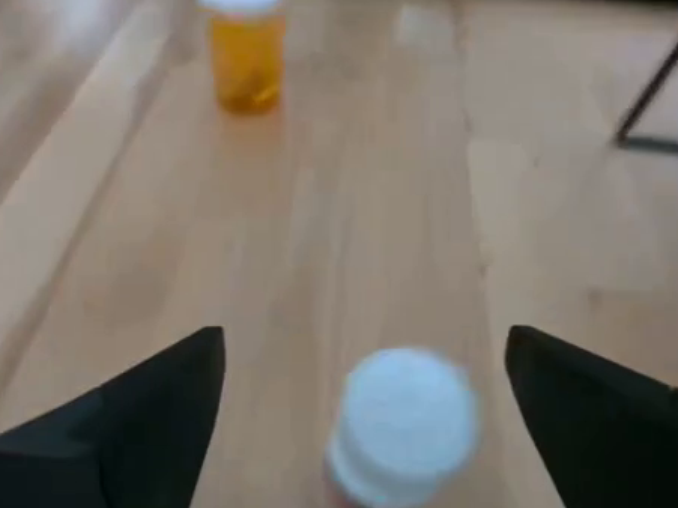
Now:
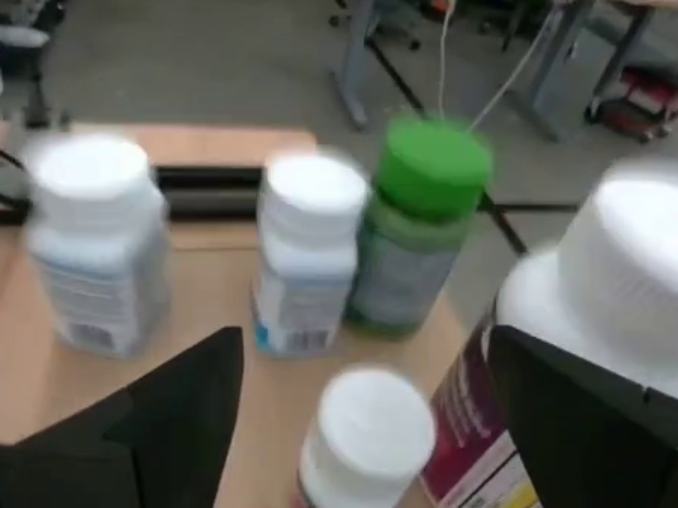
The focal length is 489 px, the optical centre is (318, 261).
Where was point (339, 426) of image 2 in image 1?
moved
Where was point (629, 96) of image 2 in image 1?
out of view
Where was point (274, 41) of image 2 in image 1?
out of view
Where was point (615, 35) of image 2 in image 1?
out of view
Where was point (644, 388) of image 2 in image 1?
on the gripper
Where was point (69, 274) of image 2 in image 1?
out of view
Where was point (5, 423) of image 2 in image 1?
[521, 136]
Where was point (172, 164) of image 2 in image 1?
out of view
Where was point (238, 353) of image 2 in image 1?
on the gripper
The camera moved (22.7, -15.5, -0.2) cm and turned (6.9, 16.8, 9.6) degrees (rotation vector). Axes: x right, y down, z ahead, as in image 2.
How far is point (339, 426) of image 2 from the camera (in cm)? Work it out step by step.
Same point in image 1: it moved, so can't triangulate
Estimated depth ≈ 12.7 cm
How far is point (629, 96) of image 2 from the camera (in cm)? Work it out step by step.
Same point in image 1: out of view, so can't triangulate
Estimated depth ≈ 302.1 cm
